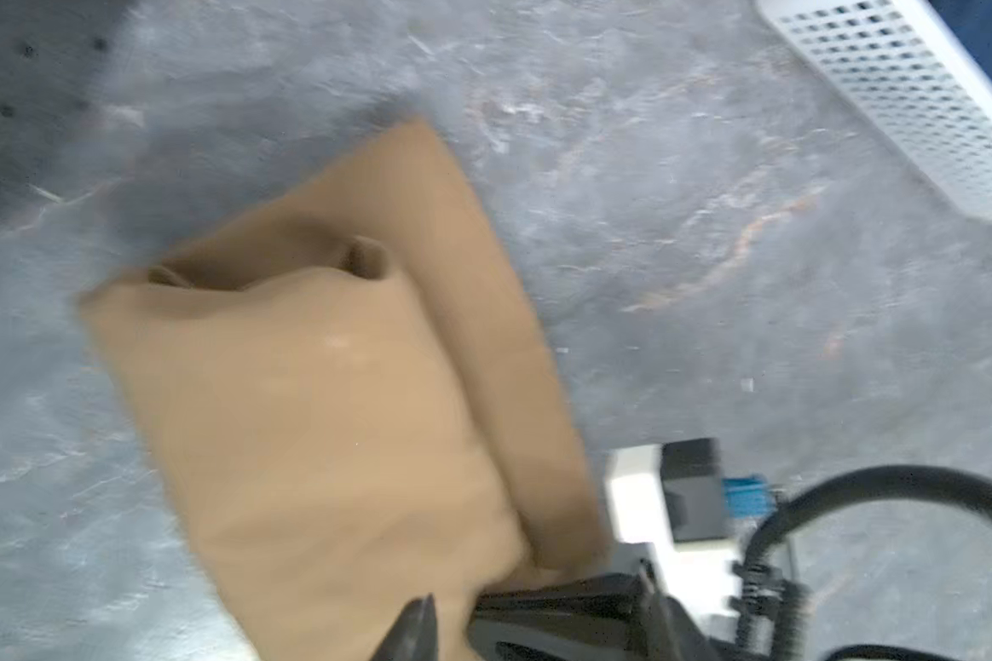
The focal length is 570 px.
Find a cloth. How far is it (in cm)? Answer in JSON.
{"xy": [325, 351], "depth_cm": 21.1}
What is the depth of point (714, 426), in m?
0.36
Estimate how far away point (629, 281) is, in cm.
32.5
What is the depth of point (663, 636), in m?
0.08
